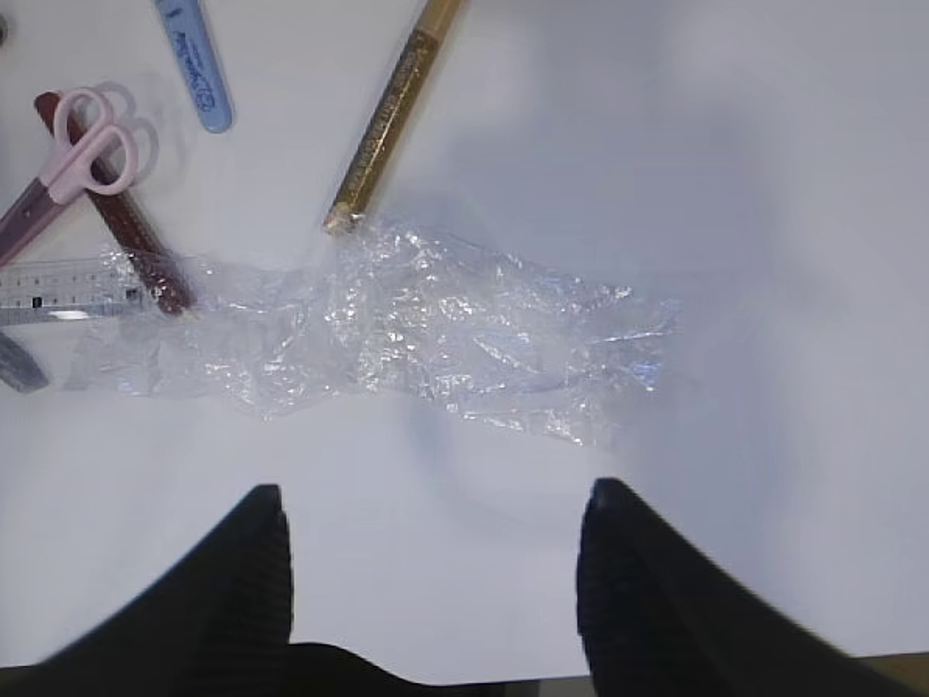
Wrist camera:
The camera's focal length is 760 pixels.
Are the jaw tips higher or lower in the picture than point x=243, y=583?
In the picture, the jaw tips appear higher than point x=243, y=583.

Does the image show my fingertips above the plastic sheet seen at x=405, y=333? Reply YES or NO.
NO.

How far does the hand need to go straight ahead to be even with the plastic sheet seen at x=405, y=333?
I'd say 0.228 meters.

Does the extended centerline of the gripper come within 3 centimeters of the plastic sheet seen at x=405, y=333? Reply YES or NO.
NO

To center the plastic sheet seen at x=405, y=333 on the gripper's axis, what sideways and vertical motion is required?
The gripper should go 0.008 meters left and 0.070 meters down.

